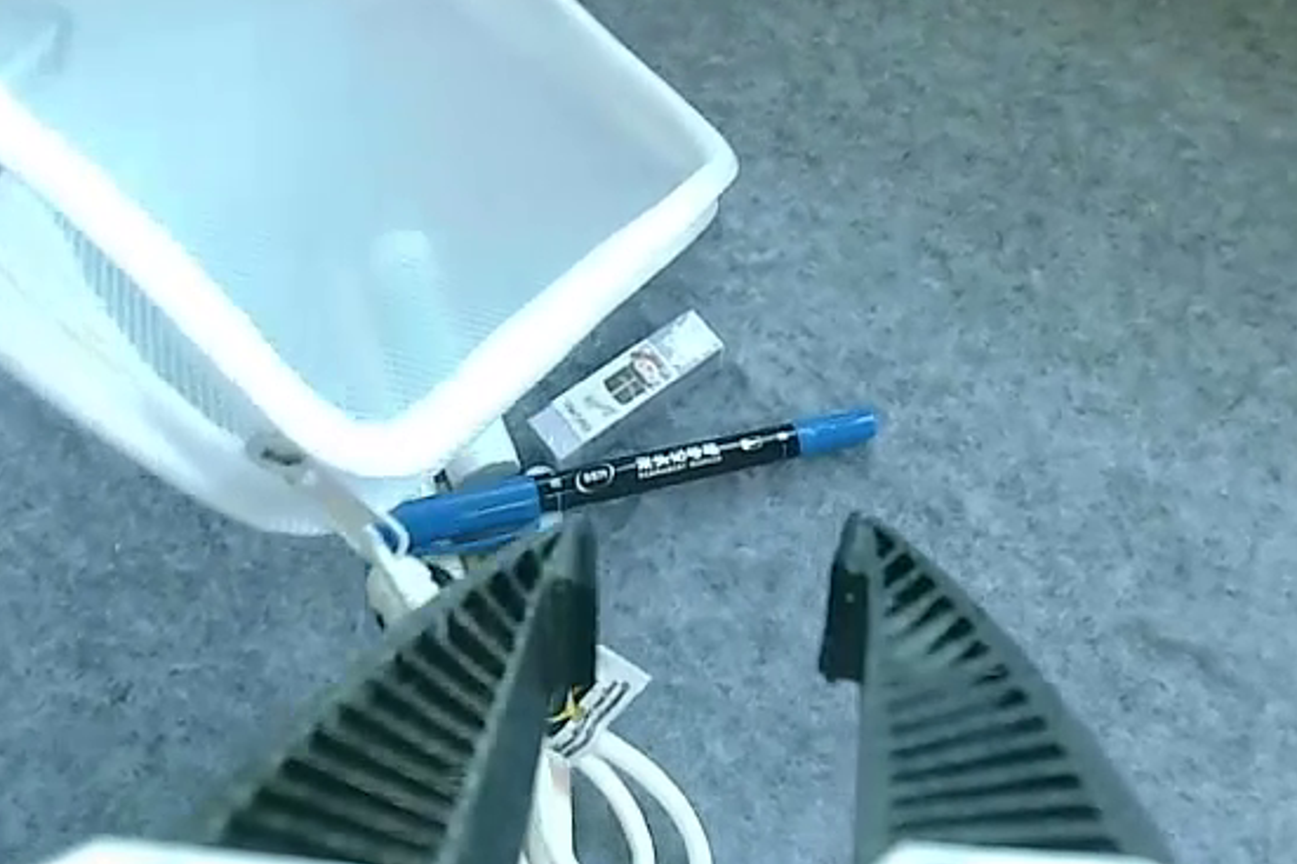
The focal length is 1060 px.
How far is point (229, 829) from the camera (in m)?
0.078
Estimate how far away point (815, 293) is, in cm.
33.6
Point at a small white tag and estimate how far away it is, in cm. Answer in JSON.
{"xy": [627, 380], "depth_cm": 30.3}
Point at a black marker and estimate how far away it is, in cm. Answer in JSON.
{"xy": [707, 457], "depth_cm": 29.5}
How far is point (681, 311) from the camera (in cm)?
33.0
